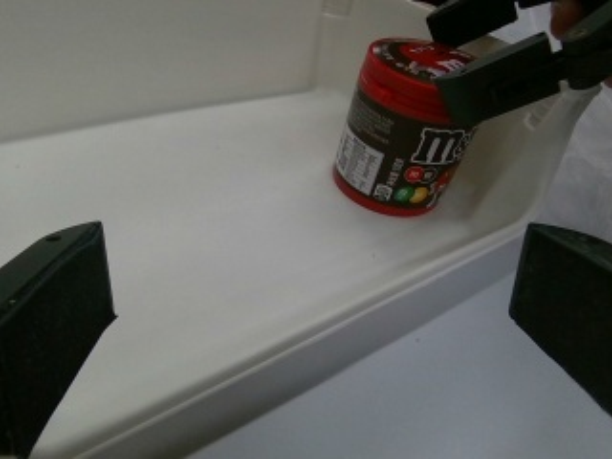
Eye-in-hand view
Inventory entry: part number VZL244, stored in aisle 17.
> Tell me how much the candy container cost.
I can't tell its price from the photo.
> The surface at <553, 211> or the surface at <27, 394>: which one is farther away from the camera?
The surface at <553, 211>
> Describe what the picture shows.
A red and brown M&M's container sits in a white plastic bin, with dark gripper fingers at the left and right edges and another dark gripper reaching in at the top right.
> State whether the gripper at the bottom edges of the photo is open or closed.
It is open.
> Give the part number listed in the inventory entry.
The part number is VZL244.
